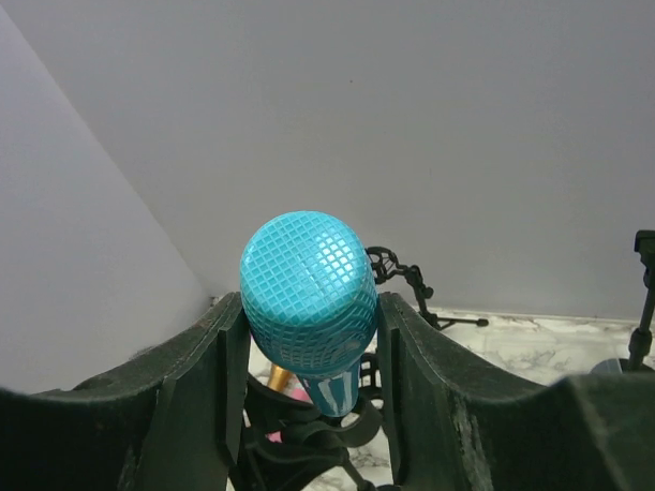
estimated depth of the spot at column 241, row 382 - 12.1 centimetres
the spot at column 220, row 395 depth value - 9.9 centimetres
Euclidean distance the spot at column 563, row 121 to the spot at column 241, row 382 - 58.7 centimetres
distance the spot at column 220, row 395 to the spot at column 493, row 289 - 78.2 centimetres
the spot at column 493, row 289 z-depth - 79.9 centimetres
